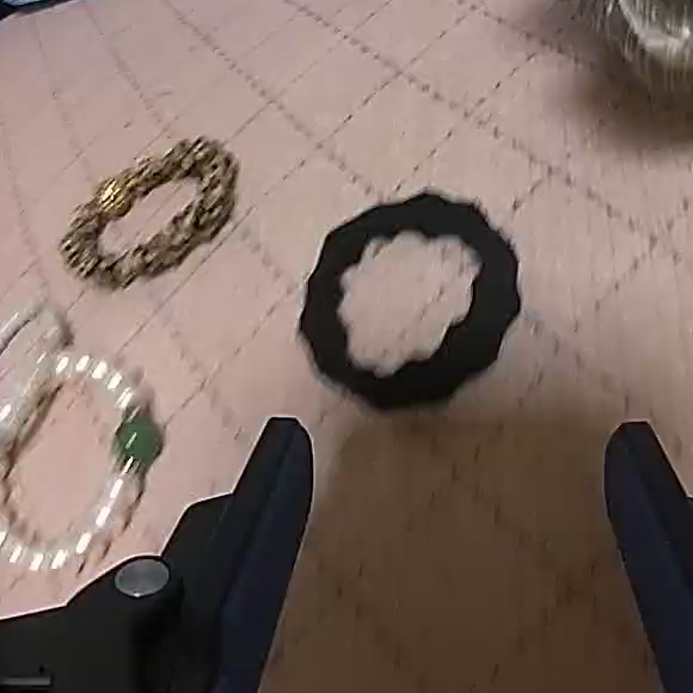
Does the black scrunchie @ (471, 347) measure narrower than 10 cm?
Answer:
Yes.
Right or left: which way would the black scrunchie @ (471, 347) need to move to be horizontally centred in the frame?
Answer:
Left.
